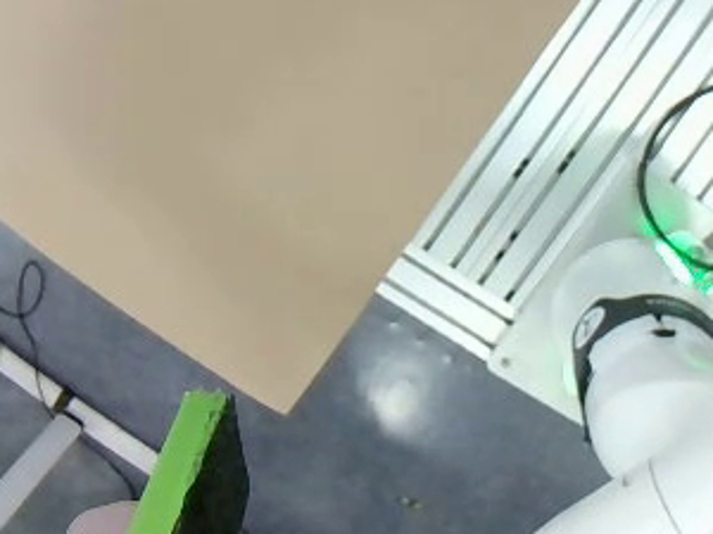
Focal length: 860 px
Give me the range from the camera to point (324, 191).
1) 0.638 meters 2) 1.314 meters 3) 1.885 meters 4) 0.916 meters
1
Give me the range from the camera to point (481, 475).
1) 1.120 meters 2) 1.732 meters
2
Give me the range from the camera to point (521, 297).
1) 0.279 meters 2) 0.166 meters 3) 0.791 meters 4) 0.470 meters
3
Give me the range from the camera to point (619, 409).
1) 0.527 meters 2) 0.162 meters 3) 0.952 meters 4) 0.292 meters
1
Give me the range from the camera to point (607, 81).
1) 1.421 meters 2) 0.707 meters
2
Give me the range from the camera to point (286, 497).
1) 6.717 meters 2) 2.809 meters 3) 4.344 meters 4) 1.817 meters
4
